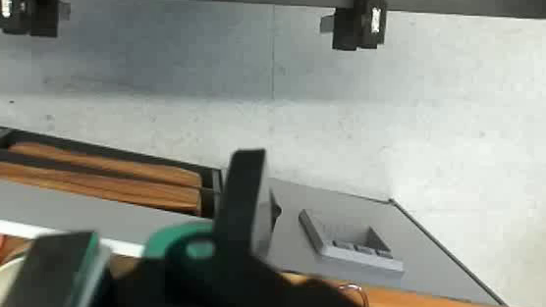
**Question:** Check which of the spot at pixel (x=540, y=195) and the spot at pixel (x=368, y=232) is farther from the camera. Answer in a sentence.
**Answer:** The more distant is the spot at pixel (x=540, y=195).

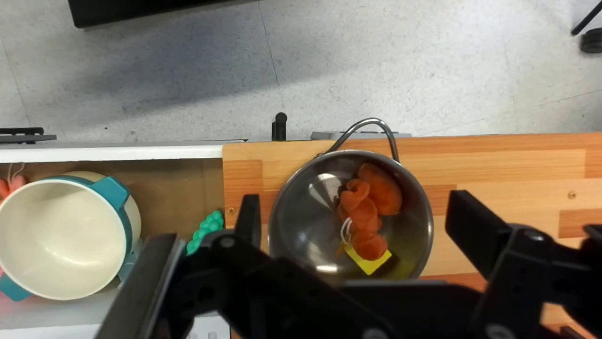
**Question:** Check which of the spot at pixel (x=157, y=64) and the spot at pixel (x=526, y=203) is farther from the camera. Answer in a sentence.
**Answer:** The more distant is the spot at pixel (x=157, y=64).

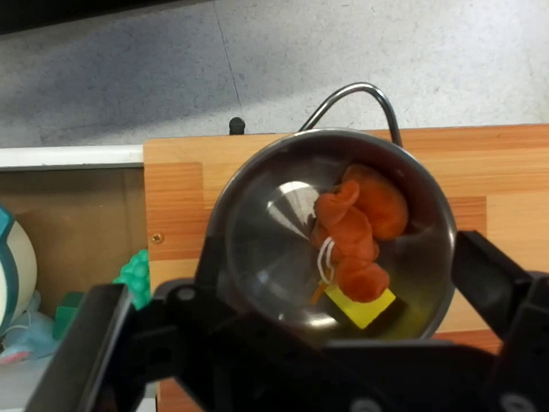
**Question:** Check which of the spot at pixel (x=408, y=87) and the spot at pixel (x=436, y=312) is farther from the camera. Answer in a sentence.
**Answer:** The more distant is the spot at pixel (x=408, y=87).

